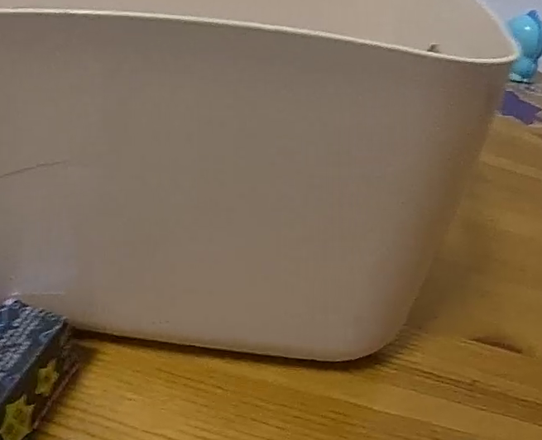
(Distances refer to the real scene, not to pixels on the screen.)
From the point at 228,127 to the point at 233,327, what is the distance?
0.235 ft

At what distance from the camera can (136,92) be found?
0.144 metres

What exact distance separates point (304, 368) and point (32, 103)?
0.127m

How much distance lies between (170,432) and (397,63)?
0.126m

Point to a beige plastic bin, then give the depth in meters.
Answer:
(98,130), 0.151 meters

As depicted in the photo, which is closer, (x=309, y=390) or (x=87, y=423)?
(x=87, y=423)

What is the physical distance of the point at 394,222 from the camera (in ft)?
0.555

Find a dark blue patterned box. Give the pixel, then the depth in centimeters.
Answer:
(11, 371), 16.3 centimeters

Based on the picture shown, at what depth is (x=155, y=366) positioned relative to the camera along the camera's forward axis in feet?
0.668

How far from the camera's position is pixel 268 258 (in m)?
0.176

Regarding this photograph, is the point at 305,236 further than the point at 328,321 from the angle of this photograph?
No

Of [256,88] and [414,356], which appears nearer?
[256,88]

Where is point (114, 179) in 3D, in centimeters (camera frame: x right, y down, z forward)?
(-4.1, -1.1, 16.0)

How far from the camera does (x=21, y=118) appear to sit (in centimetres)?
14.9

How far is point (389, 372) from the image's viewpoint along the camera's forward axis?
21.8 centimetres

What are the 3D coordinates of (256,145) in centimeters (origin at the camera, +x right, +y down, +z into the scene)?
(-0.4, -1.9, 15.3)

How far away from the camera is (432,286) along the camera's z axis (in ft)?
0.871

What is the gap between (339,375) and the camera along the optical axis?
0.699 feet
